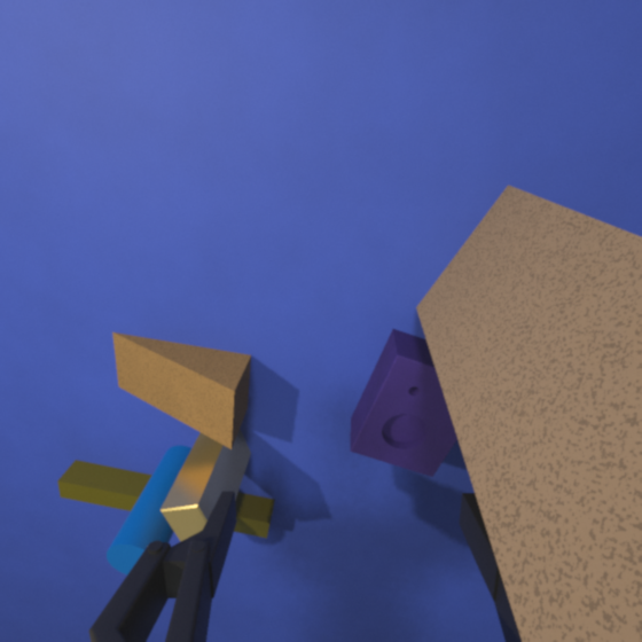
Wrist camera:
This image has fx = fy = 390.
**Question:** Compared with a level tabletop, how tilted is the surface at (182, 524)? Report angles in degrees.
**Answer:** 0

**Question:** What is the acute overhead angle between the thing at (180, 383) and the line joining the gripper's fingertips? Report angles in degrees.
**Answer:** 8

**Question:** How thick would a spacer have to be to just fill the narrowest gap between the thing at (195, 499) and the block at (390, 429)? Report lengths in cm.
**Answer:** 7.7

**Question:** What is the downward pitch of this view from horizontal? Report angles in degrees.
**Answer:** 63

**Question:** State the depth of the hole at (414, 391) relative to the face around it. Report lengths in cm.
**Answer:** 0.6

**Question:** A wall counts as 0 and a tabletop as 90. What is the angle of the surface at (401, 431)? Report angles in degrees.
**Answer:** 90

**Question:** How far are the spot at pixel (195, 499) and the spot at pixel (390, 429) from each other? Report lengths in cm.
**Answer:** 11.4

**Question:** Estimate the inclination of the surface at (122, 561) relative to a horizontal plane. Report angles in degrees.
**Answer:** 0

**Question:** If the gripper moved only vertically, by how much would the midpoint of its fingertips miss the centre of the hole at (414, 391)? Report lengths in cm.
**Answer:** 3.9

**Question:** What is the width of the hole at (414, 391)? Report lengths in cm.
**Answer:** 0.6

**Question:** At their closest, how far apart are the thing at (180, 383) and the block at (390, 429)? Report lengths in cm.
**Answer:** 6.9

